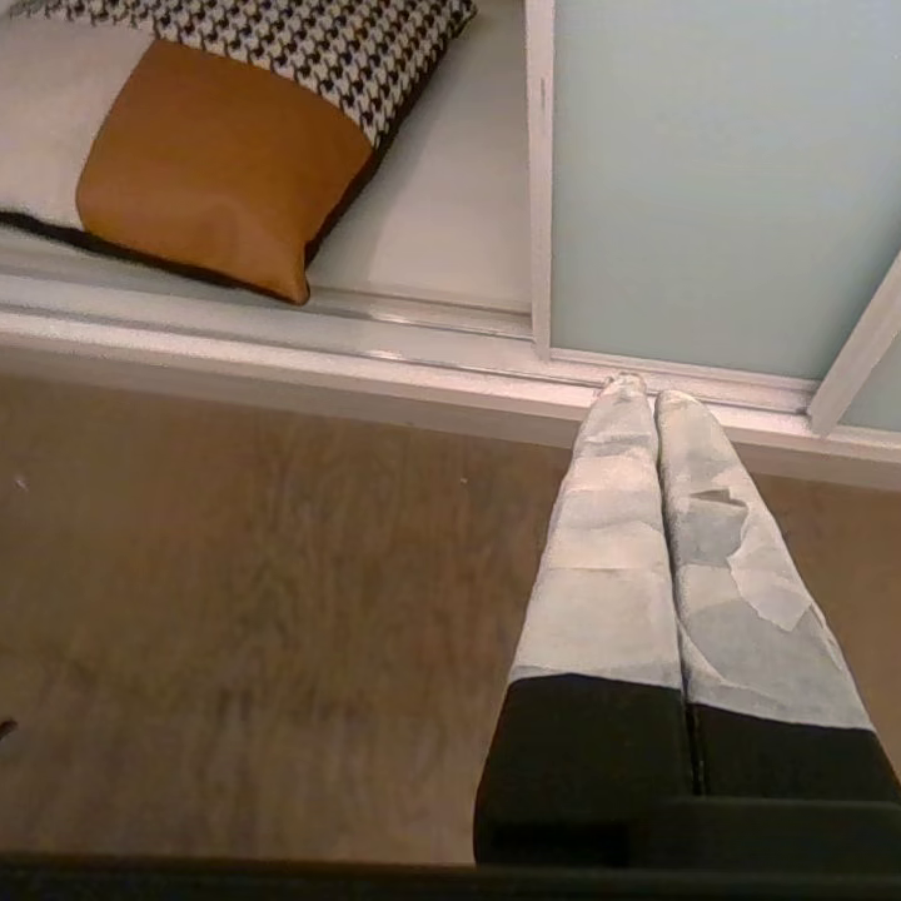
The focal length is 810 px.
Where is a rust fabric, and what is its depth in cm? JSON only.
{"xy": [228, 158], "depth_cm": 65.3}
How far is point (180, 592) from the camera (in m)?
0.701
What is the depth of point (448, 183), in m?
0.811
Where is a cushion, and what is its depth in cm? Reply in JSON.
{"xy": [162, 129], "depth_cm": 66.0}
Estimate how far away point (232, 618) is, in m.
0.694
